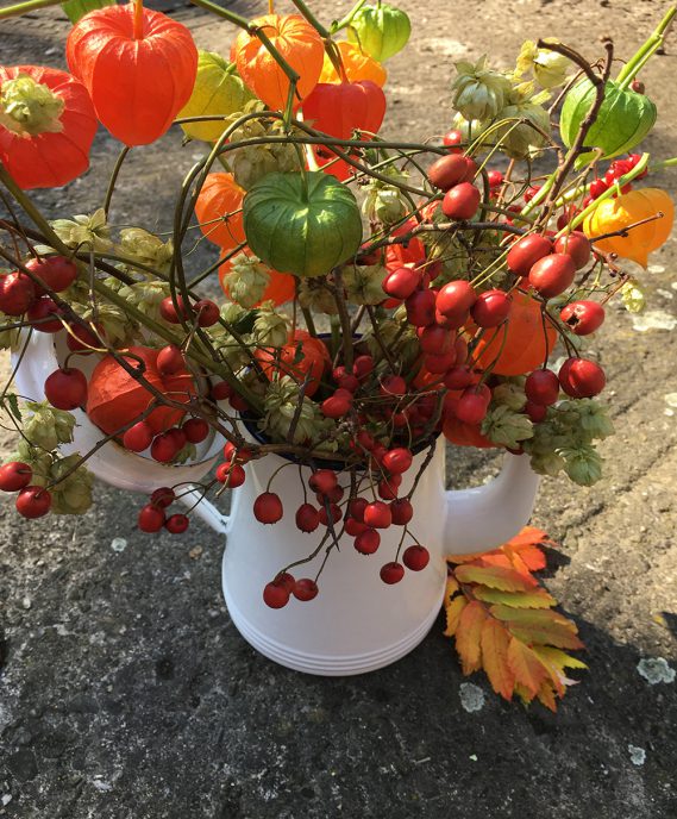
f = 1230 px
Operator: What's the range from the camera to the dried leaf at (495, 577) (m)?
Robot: Seen from the camera, the dried leaf at (495, 577) lies at a depth of 0.736 m.
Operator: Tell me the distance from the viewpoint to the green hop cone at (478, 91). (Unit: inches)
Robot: Seen from the camera, the green hop cone at (478, 91) lies at a depth of 19.8 in.
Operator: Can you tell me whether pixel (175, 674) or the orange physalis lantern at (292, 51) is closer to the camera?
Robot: Comparing pixel (175, 674) and the orange physalis lantern at (292, 51), the smaller distance from the camera belongs to the orange physalis lantern at (292, 51).
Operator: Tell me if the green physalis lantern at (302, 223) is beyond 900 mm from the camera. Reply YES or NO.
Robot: NO.
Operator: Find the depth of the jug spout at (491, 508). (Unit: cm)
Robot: From the viewpoint of this photo, the jug spout at (491, 508) is 65.1 cm away.
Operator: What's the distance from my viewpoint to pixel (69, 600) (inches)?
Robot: The depth of pixel (69, 600) is 29.2 in.
